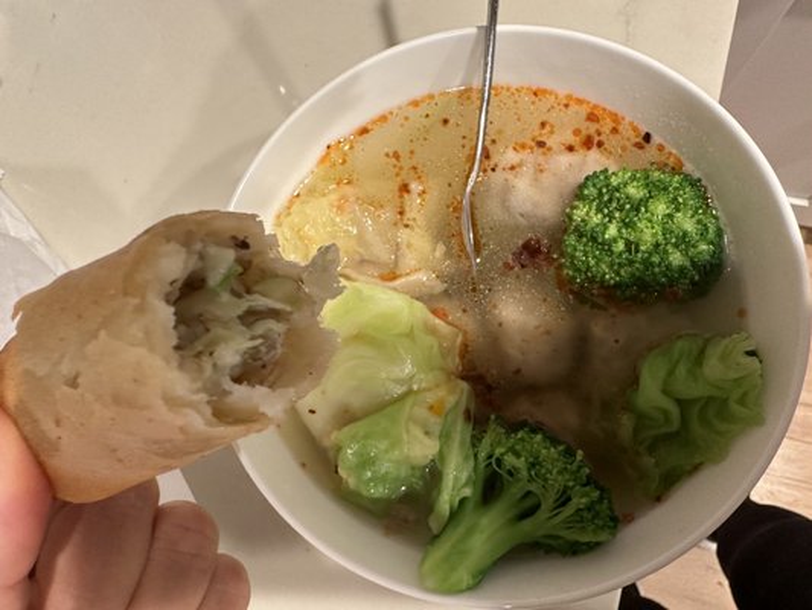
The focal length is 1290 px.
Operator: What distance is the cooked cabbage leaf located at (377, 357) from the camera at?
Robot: 422 millimeters
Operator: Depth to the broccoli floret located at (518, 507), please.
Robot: 398 millimeters
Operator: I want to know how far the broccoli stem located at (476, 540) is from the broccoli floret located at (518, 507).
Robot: 19 millimeters
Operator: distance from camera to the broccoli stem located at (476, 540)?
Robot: 389 millimeters
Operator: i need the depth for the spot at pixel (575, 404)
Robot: 433 millimeters
